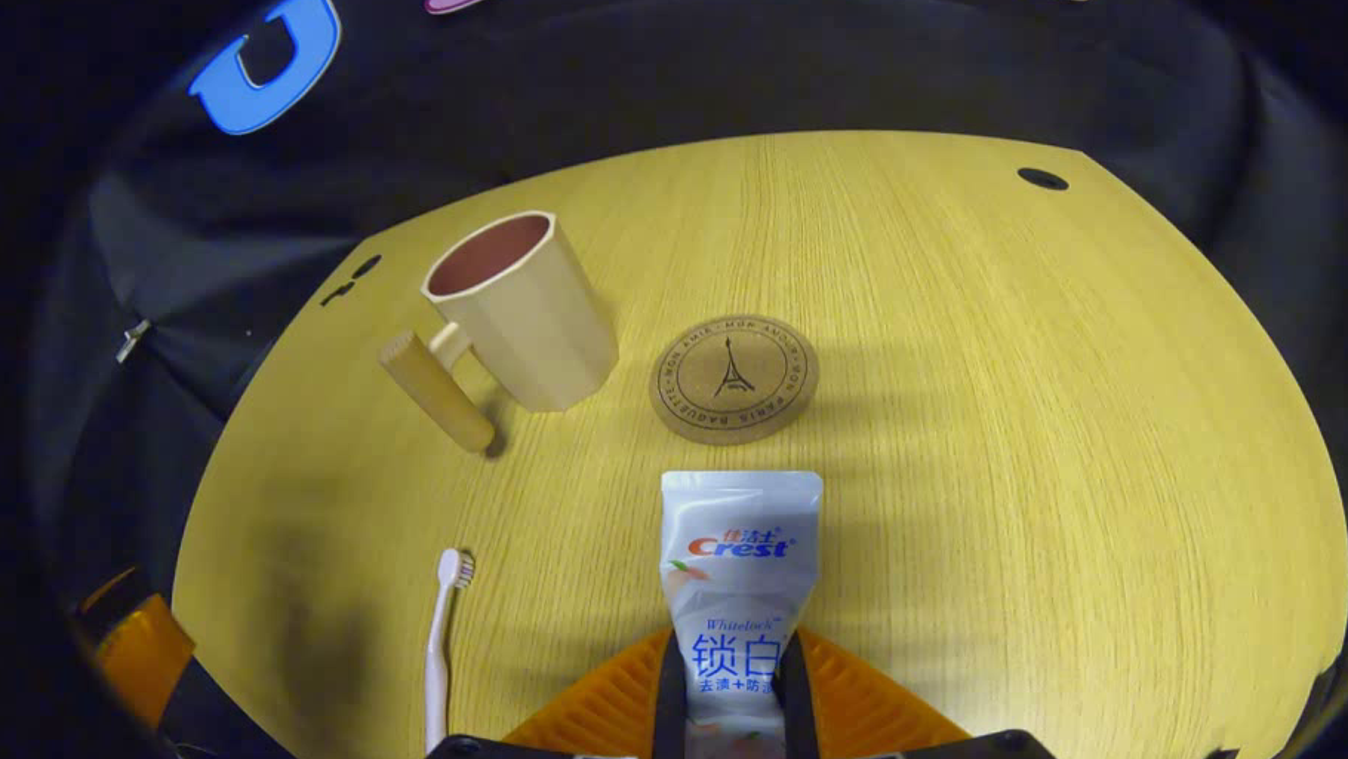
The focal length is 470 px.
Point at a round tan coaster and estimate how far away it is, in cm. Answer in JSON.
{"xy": [736, 372], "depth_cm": 25.5}
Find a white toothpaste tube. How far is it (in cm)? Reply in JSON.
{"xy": [736, 513], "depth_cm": 13.6}
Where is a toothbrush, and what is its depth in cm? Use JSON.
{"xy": [454, 562], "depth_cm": 20.6}
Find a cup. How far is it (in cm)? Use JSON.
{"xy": [507, 283], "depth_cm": 19.3}
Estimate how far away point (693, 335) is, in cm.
27.6
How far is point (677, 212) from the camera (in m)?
0.378
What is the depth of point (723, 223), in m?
0.353
